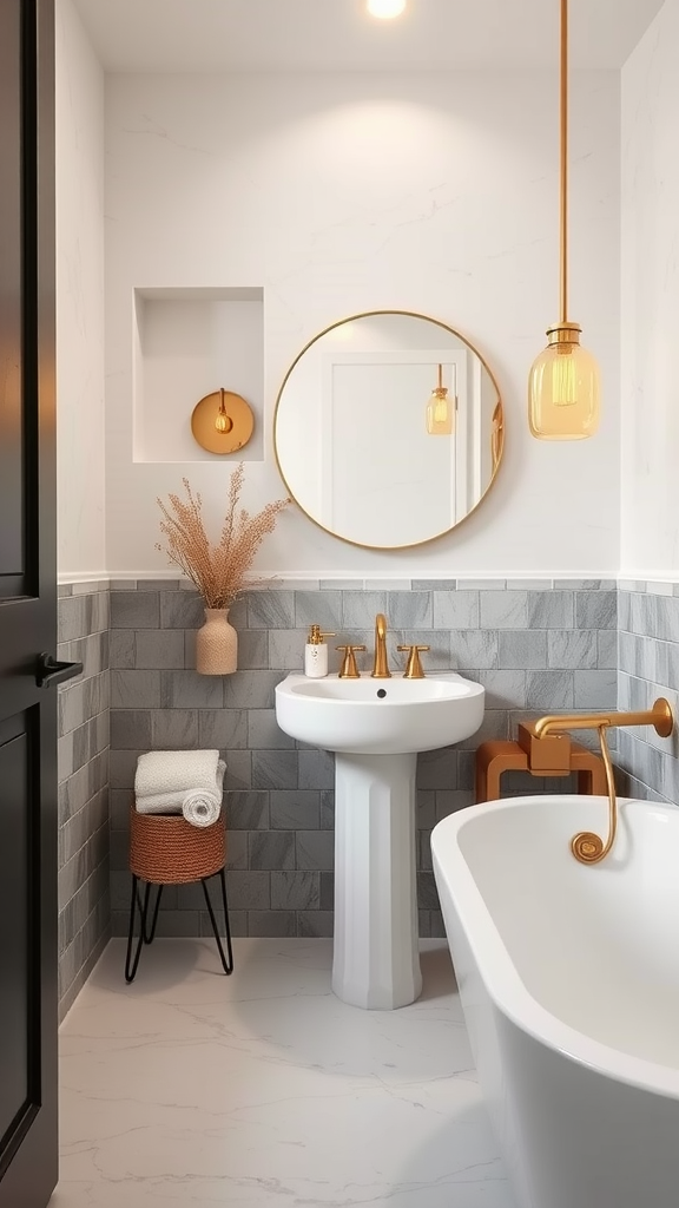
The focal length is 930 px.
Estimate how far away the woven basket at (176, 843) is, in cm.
269.3
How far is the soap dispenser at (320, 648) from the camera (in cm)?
291.6
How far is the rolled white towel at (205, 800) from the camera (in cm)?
265.8
